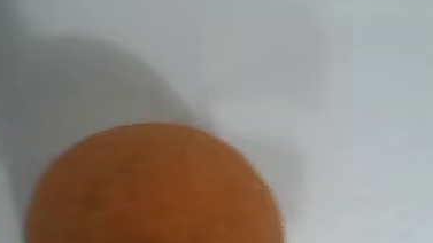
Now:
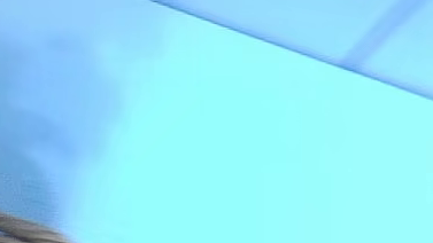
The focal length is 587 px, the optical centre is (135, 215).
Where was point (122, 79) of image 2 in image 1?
out of view
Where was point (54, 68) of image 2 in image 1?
out of view
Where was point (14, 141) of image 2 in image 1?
out of view
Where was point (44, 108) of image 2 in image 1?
out of view
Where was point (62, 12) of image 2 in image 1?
out of view
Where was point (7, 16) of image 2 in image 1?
out of view
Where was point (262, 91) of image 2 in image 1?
out of view
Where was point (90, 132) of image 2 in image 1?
out of view
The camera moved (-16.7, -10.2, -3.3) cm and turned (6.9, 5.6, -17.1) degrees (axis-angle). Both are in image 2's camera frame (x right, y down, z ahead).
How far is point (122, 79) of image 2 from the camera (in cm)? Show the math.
Same point in image 1: out of view, so can't triangulate
Depth ~ 33.3 cm
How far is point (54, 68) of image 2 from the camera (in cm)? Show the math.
Same point in image 1: out of view, so can't triangulate
Depth ~ 33.7 cm
